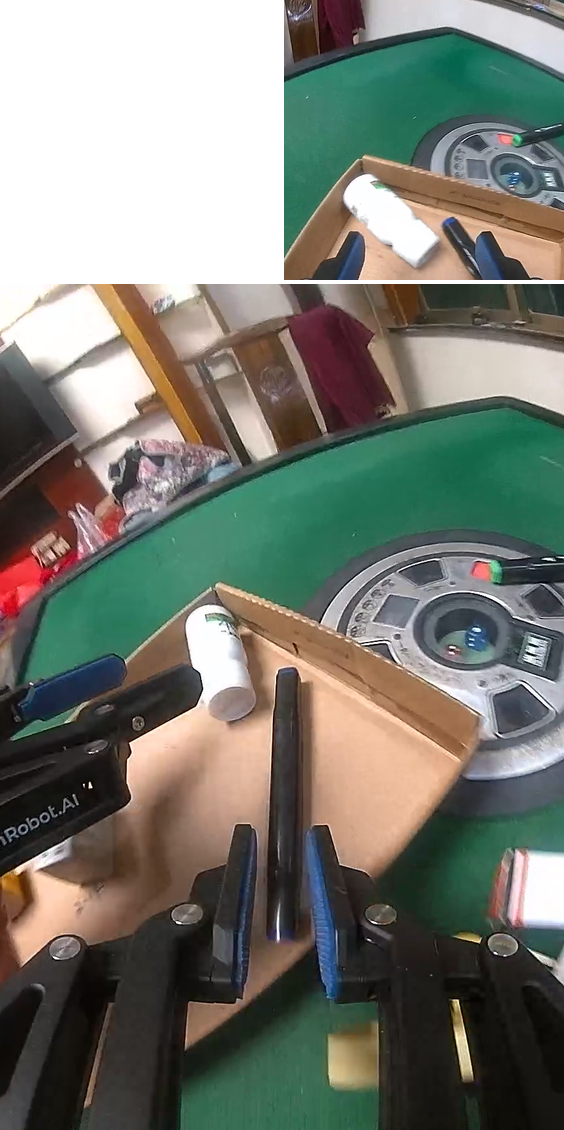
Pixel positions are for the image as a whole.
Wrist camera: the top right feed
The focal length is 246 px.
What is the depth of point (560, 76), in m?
0.506
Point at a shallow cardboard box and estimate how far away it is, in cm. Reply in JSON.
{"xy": [541, 223], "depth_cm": 19.0}
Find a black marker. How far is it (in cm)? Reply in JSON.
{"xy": [461, 243], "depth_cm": 18.1}
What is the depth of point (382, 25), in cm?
170.6
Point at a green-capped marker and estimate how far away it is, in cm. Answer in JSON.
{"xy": [541, 133], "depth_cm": 30.7}
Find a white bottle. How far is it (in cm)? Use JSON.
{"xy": [389, 219], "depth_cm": 17.2}
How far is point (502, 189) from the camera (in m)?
0.243
